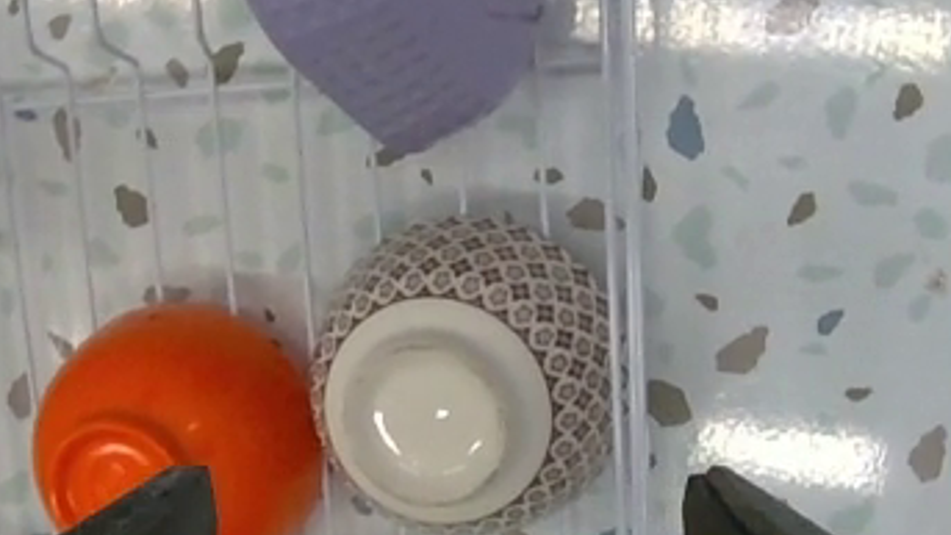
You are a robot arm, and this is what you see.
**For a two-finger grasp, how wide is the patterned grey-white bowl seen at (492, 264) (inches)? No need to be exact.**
4 in

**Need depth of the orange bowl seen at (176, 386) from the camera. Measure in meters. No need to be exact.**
0.37 m

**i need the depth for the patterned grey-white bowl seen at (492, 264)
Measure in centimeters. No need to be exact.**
35 cm

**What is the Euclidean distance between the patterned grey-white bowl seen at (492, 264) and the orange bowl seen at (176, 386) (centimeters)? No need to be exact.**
12 cm

